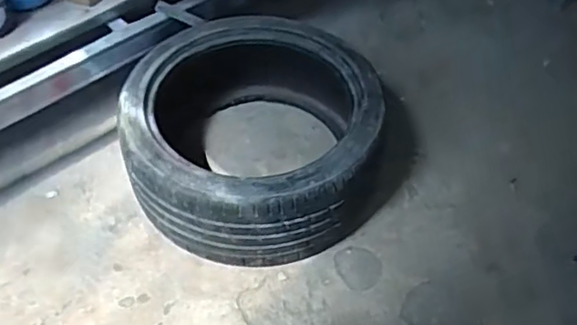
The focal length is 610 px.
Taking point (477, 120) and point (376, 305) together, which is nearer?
point (376, 305)

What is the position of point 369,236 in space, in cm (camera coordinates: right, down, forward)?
(18.8, 17.2, 140.0)

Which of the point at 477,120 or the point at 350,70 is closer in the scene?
the point at 350,70

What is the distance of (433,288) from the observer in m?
1.326

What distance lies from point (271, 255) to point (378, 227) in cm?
26.4

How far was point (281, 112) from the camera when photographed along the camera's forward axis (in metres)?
1.650

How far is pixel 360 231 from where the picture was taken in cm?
140.5

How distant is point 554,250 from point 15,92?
1.245m

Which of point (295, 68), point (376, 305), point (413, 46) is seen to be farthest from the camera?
point (413, 46)

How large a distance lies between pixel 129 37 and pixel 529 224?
3.417 feet

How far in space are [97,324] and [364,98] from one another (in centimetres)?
77.4

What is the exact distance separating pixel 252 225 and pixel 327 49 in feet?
1.534

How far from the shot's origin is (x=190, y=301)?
1.324m

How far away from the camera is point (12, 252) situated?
1.436m

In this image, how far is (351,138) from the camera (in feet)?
4.202

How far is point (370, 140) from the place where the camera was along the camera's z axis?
124.8cm

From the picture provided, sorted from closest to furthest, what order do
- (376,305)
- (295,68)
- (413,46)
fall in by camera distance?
(376,305)
(295,68)
(413,46)

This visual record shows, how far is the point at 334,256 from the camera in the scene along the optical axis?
1.388 meters

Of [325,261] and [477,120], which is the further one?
[477,120]

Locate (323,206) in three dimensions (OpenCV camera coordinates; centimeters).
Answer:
(7.1, 9.0, 123.7)

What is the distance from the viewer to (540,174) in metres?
1.505

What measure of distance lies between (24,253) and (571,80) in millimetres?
1510

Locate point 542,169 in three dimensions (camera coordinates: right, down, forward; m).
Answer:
(0.634, 0.017, 1.511)
